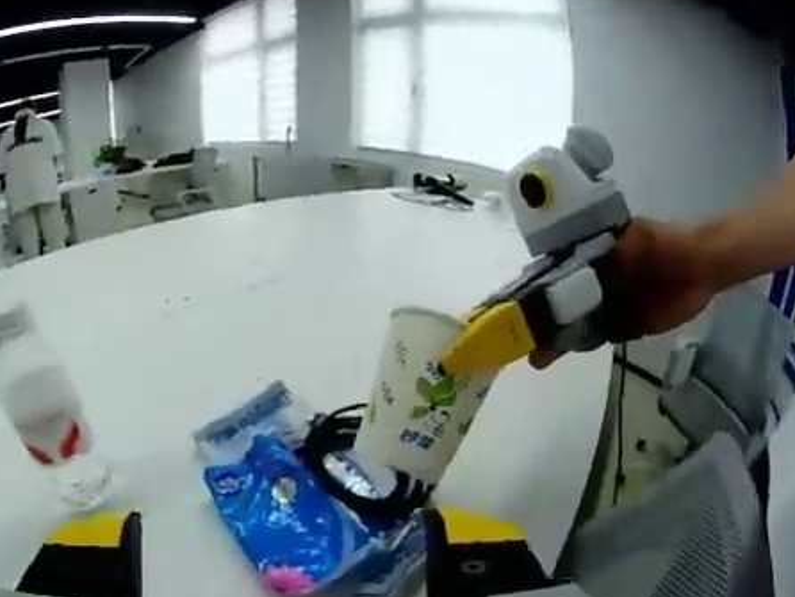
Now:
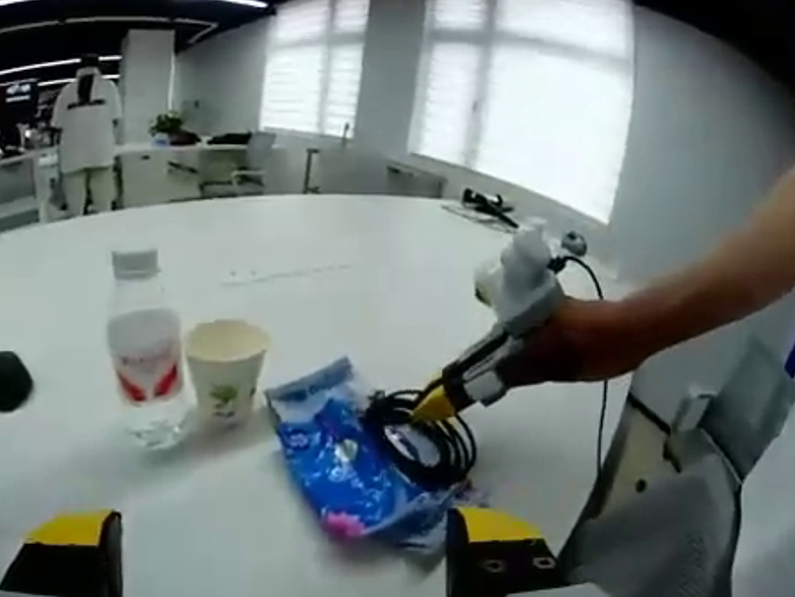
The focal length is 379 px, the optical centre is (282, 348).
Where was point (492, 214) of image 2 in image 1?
[445, 195]
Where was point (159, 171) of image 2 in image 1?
[109, 202]
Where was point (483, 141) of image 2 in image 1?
[427, 123]
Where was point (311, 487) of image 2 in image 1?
[247, 537]
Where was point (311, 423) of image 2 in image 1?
[241, 464]
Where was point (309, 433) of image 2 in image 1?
[240, 476]
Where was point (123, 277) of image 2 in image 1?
[3, 338]
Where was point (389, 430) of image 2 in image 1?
[334, 458]
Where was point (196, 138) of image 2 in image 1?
[142, 163]
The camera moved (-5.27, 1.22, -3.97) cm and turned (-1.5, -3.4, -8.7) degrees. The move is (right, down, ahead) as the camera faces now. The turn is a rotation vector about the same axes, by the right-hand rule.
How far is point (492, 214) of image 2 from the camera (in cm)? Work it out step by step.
Match in image 1: (445, 195)
Lens distortion: too large to triangulate
Depth by eye ≈ 160.9 cm
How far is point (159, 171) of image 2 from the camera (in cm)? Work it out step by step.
Match in image 1: (109, 202)
Lens distortion: too large to triangulate
Depth by eye ≈ 298.9 cm
